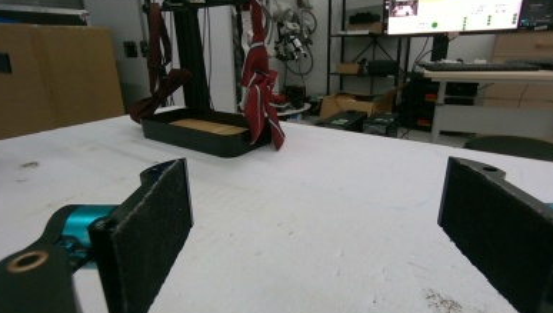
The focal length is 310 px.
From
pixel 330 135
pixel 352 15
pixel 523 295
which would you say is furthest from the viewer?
pixel 352 15

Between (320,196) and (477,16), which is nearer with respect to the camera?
(320,196)

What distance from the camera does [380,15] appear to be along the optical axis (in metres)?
2.927

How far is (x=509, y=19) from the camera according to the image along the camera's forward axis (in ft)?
4.582

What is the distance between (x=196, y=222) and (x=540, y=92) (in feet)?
8.024

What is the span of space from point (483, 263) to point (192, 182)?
284 mm

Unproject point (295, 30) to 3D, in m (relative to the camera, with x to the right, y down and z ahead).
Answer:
(0.186, -1.251, 3.107)

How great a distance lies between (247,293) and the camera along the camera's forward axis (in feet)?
0.586

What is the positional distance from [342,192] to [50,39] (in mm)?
1965

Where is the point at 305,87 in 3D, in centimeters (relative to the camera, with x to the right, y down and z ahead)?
(32.0, -76.2, 346.7)

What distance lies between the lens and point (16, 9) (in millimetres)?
1972

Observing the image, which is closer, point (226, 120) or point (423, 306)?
point (423, 306)

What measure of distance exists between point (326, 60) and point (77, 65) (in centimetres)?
229.0

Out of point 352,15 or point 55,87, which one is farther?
point 352,15

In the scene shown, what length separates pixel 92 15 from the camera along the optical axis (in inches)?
89.68

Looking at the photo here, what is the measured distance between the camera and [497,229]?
0.256ft

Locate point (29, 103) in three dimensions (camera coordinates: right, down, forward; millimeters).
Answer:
(-1290, -276, 1641)

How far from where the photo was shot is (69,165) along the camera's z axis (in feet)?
1.268

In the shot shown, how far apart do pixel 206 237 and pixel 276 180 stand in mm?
113

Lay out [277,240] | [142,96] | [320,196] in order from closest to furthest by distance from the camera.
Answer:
[277,240] → [320,196] → [142,96]

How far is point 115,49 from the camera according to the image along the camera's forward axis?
2266 mm

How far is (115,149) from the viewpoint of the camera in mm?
443

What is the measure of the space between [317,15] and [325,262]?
3.451 metres
